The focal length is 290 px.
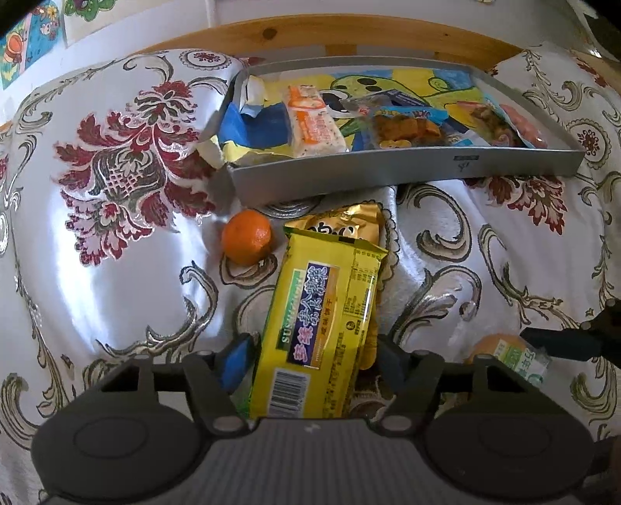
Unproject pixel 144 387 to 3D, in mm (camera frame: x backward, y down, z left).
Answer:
(-70, 36, 51)

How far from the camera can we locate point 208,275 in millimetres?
177

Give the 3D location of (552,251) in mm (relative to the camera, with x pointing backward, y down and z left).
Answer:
(-177, -15, -198)

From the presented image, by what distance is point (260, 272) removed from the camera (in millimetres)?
183

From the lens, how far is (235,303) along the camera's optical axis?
0.17 m

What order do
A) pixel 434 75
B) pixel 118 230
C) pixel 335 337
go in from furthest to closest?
pixel 434 75 → pixel 118 230 → pixel 335 337

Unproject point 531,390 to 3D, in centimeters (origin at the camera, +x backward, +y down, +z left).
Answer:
(-5.8, 3.4, -6.1)

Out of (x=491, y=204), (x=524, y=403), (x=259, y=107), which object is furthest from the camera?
(x=259, y=107)

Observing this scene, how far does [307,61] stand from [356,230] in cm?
29.8

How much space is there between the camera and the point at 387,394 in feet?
0.47

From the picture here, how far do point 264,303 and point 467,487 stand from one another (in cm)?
14.4

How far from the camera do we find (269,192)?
0.627ft

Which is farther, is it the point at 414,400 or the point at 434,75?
the point at 434,75

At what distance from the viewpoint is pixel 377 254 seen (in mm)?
154

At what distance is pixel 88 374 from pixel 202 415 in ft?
0.32

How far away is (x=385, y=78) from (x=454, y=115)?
0.391 feet

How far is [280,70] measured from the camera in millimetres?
320

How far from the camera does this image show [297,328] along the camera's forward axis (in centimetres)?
14.0

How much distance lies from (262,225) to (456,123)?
19.9 centimetres

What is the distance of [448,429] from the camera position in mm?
53

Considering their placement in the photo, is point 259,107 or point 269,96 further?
point 269,96

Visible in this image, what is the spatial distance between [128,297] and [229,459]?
14.3cm
